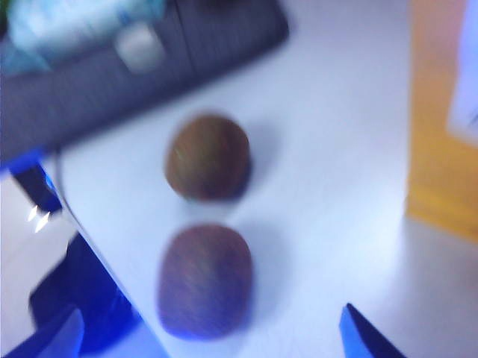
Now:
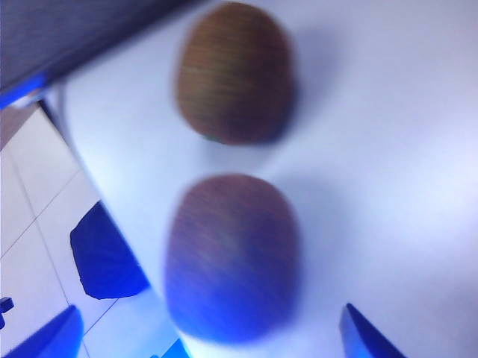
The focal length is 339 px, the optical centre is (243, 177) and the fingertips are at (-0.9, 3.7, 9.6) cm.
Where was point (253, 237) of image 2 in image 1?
[223, 266]
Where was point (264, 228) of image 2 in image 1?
[230, 260]
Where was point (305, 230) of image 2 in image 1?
[257, 262]
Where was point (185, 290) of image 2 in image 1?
[175, 304]
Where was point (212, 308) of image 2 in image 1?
[195, 315]
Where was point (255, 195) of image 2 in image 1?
[225, 238]
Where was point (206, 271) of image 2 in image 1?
[191, 289]
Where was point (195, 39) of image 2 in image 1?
[182, 135]
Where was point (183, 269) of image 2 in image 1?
[174, 289]
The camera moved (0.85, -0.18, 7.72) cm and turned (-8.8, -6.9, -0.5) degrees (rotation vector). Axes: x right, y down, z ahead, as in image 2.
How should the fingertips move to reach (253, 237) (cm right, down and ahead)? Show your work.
Same point in image 1: (223, 266)
Lens distortion: small
With the camera's turn undone = (223, 266) rotated by (8.8, 6.9, 0.5) degrees = (263, 212)
Disparity in y = 212 - 237 = -25 px
Pixels from centre = 212 - 177 = 35 px
Depth = (focal length * move down - pixels from centre * move ahead) / disparity = (339 * (-0.18) - 35 * 7.72) / (-25) = (-61.02 - 270.2) / (-25) = -331.22 / (-25) = 13.2 cm
Right of the camera = (x - centre x) * depth / focal length = (253 - 243) * 13.2 / 339 = 0.4 cm
Down from the camera = (y - centre y) * depth / focal length = (237 - 177) * 13.2 / 339 = 2.3 cm
From the fingertips = (right, down, depth) - fingertips = (0.4, 2.3, 13.2) - (-0.9, 3.7, 9.6) = (1.3, -1.4, 3.6) cm
Between the fingers? no
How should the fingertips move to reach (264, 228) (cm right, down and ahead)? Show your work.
Same point in image 1: (230, 260)
Lens distortion: small
With the camera's turn undone = (230, 260) rotated by (8.8, 6.9, 0.5) degrees = (270, 207)
Disparity in y = 207 - 228 = -21 px
Pixels from centre = 207 - 177 = 30 px
Depth = (focal length * move down - pixels from centre * move ahead) / disparity = (339 * (-0.18) - 30 * 7.72) / (-21) = (-61.02 - 231.6) / (-21) = -292.62 / (-21) = 13.9 cm
Right of the camera = (x - centre x) * depth / focal length = (264 - 243) * 13.9 / 339 = 0.9 cm
Down from the camera = (y - centre y) * depth / focal length = (228 - 177) * 13.9 / 339 = 2.1 cm
From the fingertips = (right, down, depth) - fingertips = (0.9, 2.1, 13.9) - (-0.9, 3.7, 9.6) = (1.8, -1.6, 4.3) cm
Between the fingers? no
